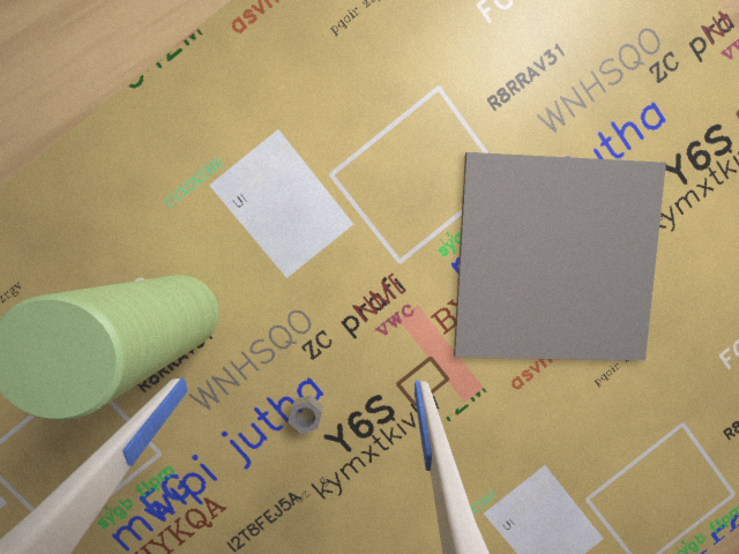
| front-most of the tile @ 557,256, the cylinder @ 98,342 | cylinder |
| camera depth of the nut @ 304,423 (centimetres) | 14.7 |
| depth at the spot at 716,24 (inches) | 5.7 |
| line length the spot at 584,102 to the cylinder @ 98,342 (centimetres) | 19.3 |
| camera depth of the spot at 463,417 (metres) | 0.154 |
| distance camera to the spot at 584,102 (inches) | 5.7 |
